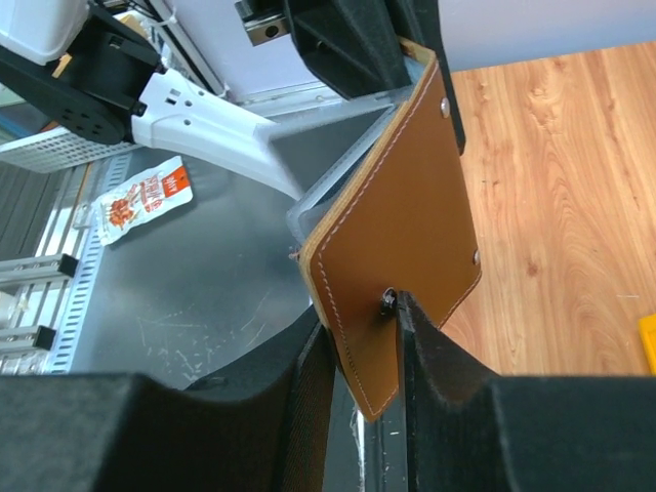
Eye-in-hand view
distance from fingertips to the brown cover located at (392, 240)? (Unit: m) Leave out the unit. 0.026
